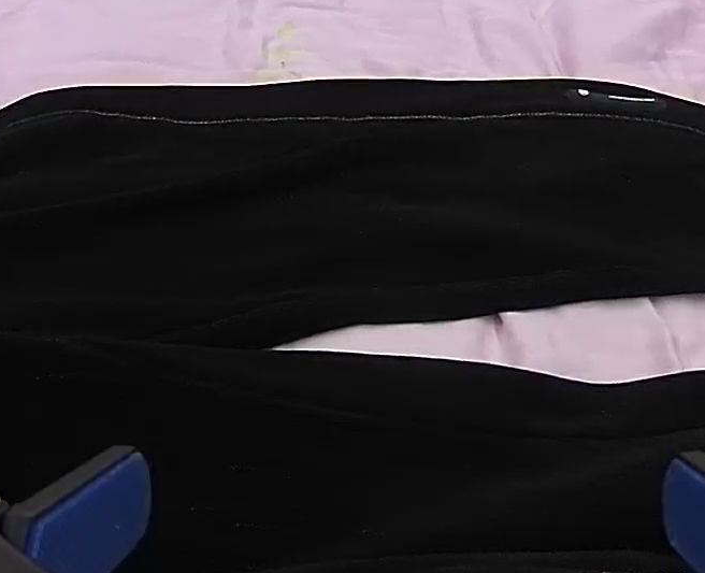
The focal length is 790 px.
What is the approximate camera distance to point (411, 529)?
32.8 centimetres

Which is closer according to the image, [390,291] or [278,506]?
[278,506]

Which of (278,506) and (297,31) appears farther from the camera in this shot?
(297,31)

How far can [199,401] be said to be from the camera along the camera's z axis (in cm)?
37.8

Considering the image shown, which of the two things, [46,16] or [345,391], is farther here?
[46,16]

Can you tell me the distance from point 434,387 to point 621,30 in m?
0.358

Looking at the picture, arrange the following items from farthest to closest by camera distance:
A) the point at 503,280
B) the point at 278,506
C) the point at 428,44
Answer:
1. the point at 428,44
2. the point at 503,280
3. the point at 278,506

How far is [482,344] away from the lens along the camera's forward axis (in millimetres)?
404

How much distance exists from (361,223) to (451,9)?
0.893 ft

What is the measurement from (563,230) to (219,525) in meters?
0.249

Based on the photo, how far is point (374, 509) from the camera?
0.339 metres

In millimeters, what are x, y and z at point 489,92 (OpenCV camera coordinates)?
(93, -133, 534)

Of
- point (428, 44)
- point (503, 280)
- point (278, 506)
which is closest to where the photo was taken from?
point (278, 506)

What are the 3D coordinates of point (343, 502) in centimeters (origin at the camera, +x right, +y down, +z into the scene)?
(-0.5, 9.4, 34.2)

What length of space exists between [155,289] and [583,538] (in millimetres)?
263

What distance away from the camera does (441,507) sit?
0.335 m

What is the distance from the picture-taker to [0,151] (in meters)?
0.517

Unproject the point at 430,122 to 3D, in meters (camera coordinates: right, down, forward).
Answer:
(0.050, -0.106, 0.509)

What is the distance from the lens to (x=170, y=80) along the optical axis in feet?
1.945

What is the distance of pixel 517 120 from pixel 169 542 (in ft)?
1.105

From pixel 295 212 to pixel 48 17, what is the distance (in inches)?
15.38

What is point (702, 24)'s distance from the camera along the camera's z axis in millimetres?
584

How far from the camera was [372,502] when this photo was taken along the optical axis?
0.341 meters
